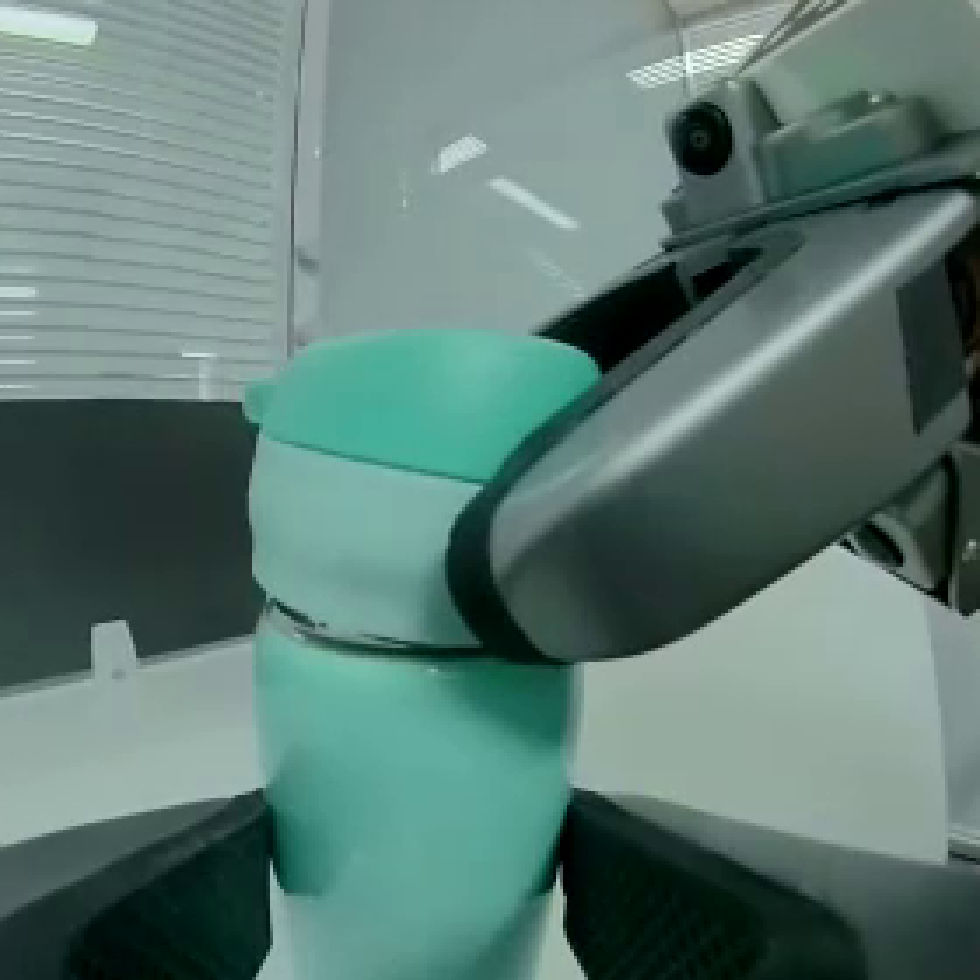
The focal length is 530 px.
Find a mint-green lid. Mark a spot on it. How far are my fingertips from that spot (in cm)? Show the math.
Where the fingertips would meet: at (454, 788), depth ≈ 11.0 cm
Mint-green lid: at (414, 400), depth ≈ 6.5 cm
Forward = object depth − fingertip depth = 6.5 − 11.0 = -4.5 cm
Right of the fingertips ≈ -0.8 cm
Down from the fingertips ≈ -7.2 cm
Distance = √(forward² + right² + down²) = √((-4.5)² + (-0.8)² + (-7.2)²) = 8.5 cm
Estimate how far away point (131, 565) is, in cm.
44.5
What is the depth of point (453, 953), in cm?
8.2
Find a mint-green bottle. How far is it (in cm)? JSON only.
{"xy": [414, 761], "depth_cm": 7.2}
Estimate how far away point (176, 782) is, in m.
0.31
